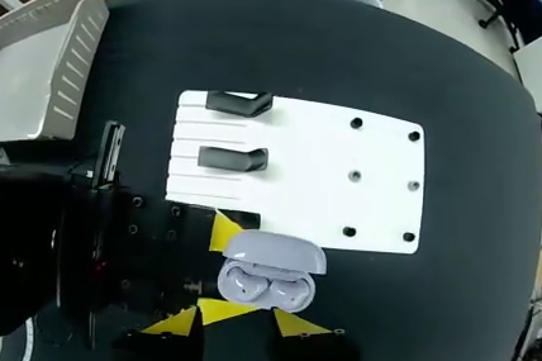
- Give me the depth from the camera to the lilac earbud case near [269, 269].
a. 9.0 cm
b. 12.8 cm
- b
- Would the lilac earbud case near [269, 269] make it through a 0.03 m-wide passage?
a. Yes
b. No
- b
